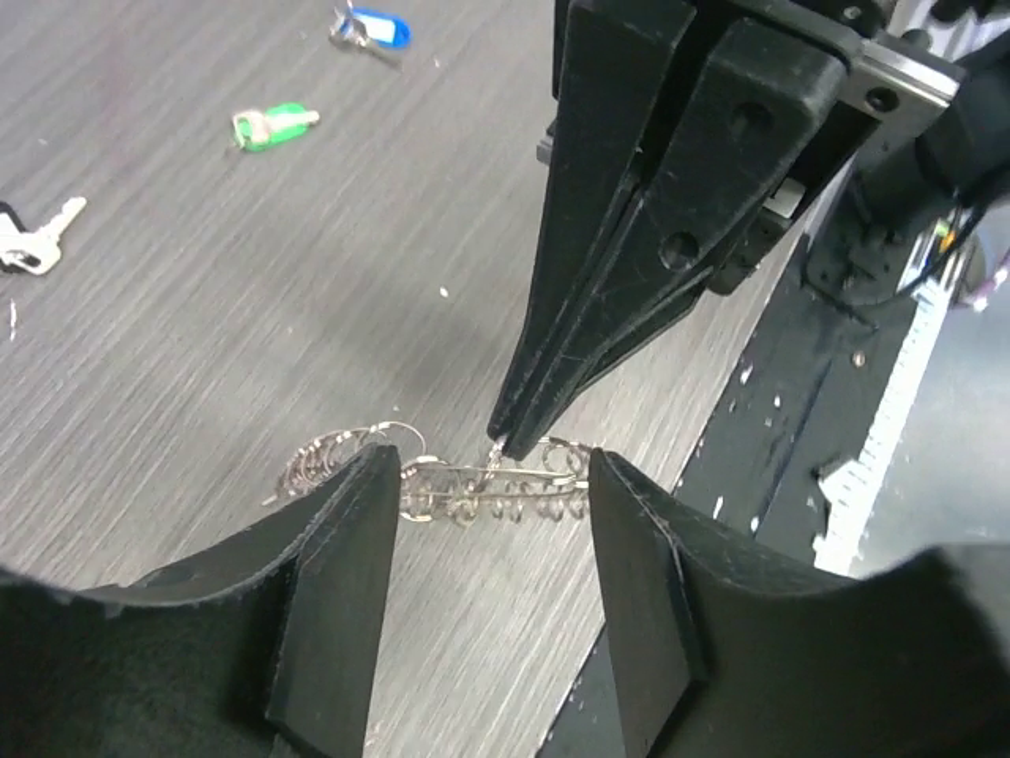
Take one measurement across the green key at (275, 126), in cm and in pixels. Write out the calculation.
True size: about 5.4 cm
Edge pixels: (233, 134), (319, 118)
Size in pixels = sqrt((319 - 233)^2 + (134 - 118)^2) = 87 px
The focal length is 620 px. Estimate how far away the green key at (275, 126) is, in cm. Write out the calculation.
Distance from the camera = focal length * true size / size in pixels = 620 * 5.4 / 87 = 38.5 cm
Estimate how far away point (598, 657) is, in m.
0.356
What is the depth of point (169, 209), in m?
0.369
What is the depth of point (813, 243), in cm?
45.6
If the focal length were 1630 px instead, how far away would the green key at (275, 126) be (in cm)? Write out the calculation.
Distance from the camera = focal length * true size / size in pixels = 1630 * 5.4 / 87 = 101.2 cm
